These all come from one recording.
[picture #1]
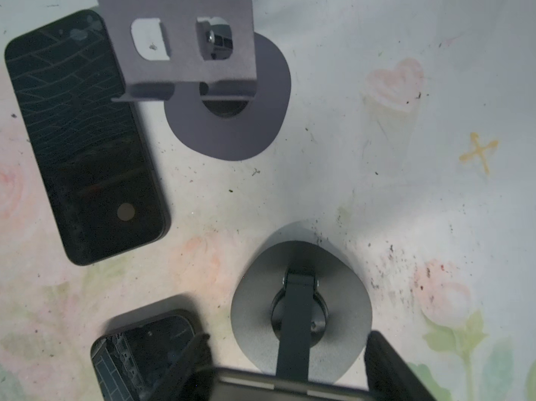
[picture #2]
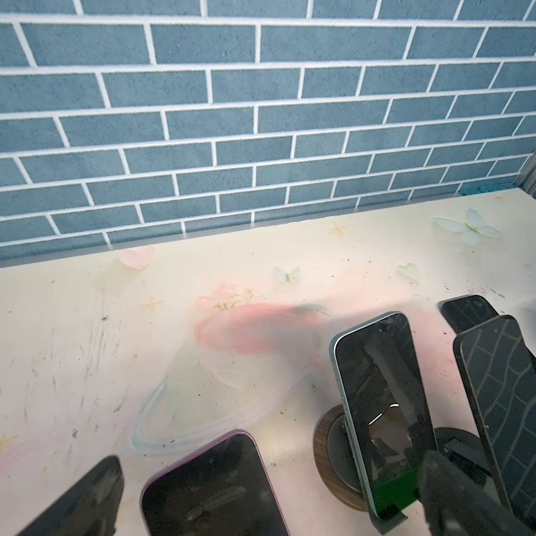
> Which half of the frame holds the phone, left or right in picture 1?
Left.
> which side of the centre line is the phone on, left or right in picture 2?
Right.
